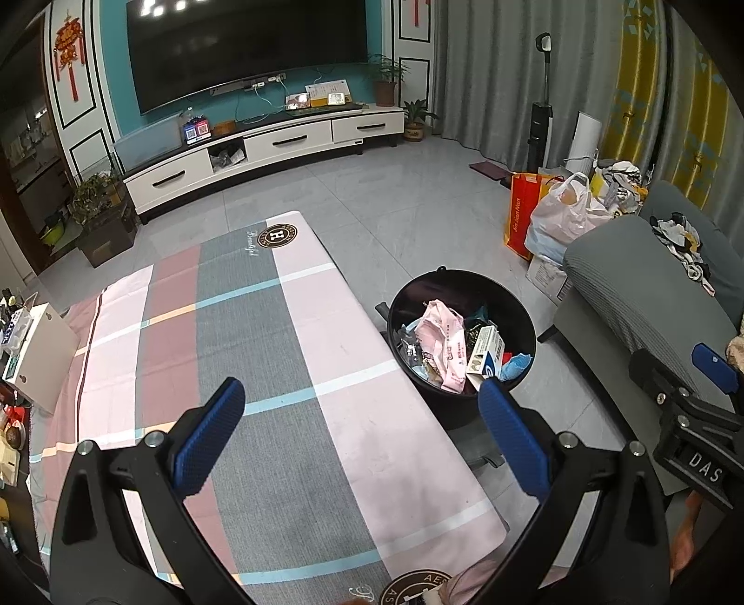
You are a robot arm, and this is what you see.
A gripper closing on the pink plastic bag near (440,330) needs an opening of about 6.1 centimeters.
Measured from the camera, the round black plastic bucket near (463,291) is 46.0 centimeters away.
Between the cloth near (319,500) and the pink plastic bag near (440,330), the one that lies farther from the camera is the pink plastic bag.
